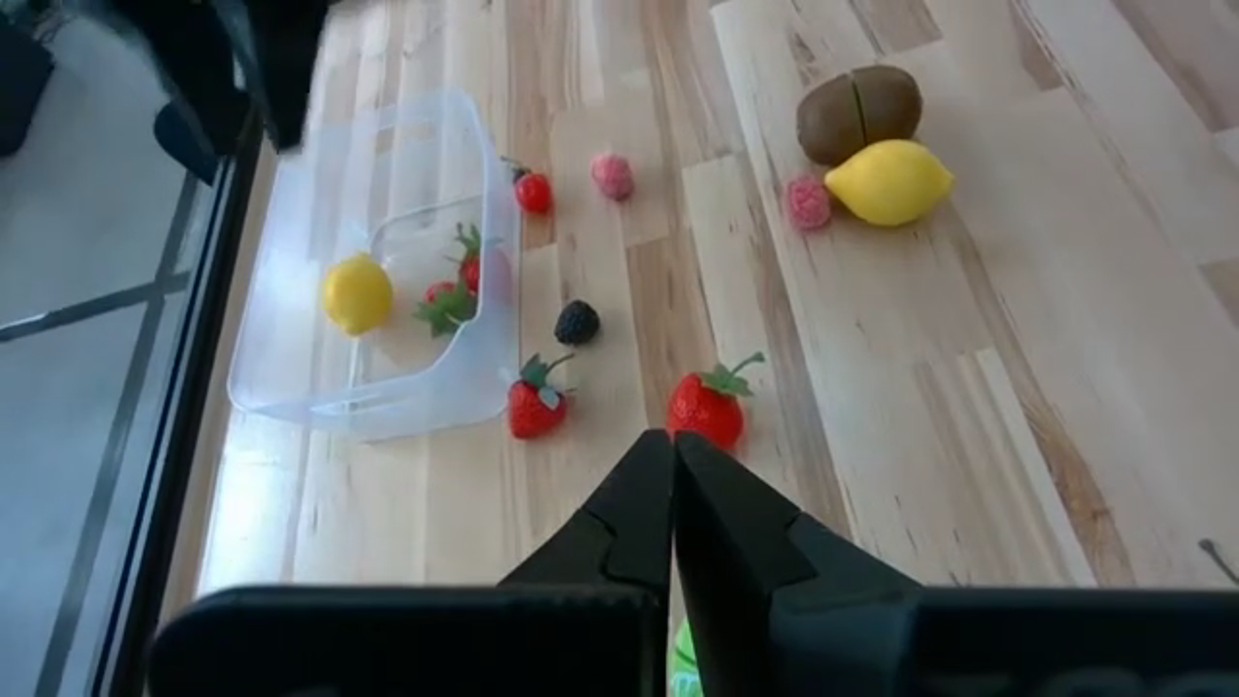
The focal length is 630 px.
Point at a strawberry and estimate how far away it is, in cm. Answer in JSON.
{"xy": [703, 409], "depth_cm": 29.4}
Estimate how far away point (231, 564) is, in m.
0.367
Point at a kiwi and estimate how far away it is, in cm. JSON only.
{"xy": [858, 109], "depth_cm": 32.8}
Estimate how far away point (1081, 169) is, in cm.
31.6
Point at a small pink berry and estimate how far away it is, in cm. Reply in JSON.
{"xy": [608, 167], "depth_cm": 39.1}
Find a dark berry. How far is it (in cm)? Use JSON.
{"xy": [577, 326], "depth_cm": 35.0}
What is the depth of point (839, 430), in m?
0.298
